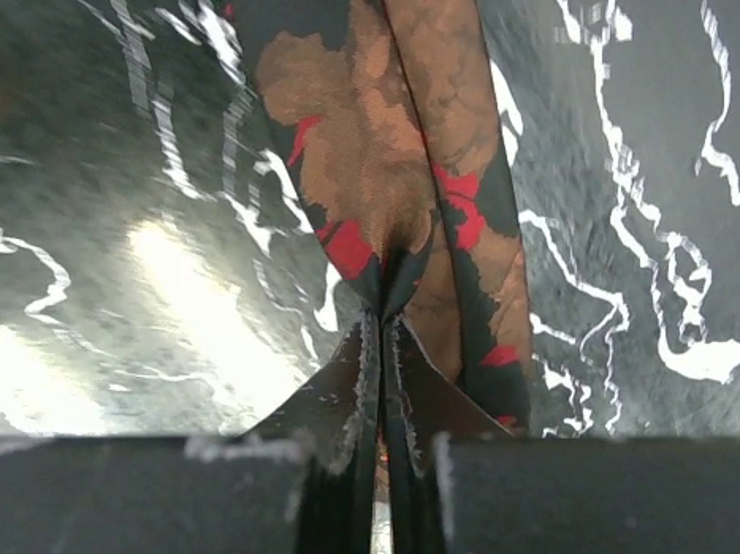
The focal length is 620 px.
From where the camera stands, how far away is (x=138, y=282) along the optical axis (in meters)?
0.190

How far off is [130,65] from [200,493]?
15.8 centimetres

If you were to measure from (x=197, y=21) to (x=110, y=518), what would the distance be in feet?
0.508

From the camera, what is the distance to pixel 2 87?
0.166 meters

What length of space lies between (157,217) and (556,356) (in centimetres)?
13.5

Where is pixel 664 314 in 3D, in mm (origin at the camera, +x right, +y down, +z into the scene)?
(98, 12, 204)

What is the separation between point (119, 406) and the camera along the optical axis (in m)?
0.207

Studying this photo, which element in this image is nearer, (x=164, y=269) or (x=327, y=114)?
(x=327, y=114)

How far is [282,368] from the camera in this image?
0.204 m

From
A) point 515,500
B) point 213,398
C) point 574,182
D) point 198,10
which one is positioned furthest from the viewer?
point 213,398

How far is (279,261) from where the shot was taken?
0.189m

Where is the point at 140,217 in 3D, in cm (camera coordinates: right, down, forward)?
(-6.7, -1.7, 18.2)

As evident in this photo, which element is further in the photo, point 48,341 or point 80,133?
point 48,341

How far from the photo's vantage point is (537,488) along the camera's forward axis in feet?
0.107

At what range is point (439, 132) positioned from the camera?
16.7cm

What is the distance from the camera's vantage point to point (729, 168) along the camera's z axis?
7.28 inches

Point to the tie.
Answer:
[352, 102]

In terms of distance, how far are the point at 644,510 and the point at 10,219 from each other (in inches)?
7.54
